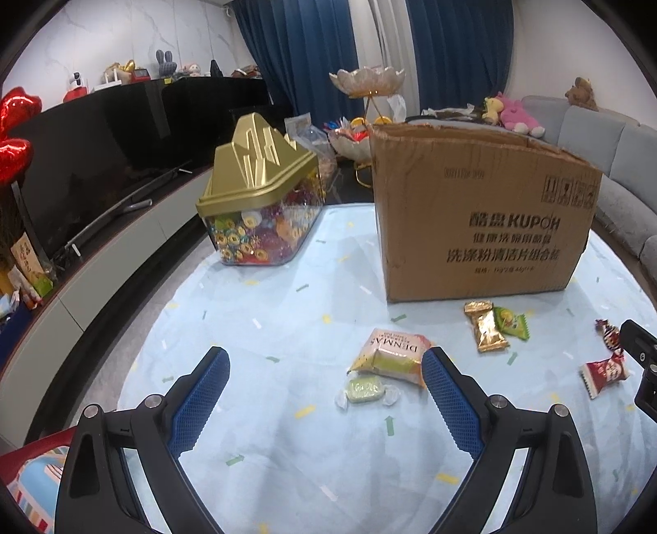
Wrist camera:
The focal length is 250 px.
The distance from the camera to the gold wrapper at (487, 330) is 7.2in.
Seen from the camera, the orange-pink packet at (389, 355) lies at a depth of 6.4in.
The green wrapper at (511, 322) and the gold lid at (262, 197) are 10.9in apart.
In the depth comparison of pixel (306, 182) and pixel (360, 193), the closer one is pixel (306, 182).
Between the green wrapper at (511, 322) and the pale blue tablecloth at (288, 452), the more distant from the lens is the green wrapper.
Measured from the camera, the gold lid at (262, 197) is 10.2in away.
